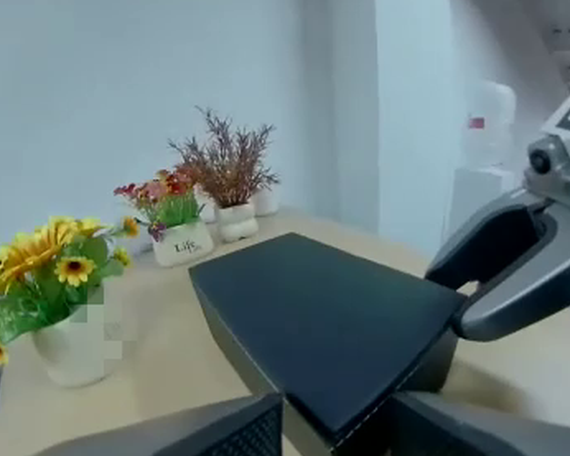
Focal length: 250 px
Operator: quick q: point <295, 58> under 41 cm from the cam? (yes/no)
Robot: no
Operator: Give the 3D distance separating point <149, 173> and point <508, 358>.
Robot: about 96.2 cm
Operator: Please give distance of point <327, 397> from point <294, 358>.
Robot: about 2.4 cm
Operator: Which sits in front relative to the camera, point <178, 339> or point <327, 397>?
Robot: point <327, 397>
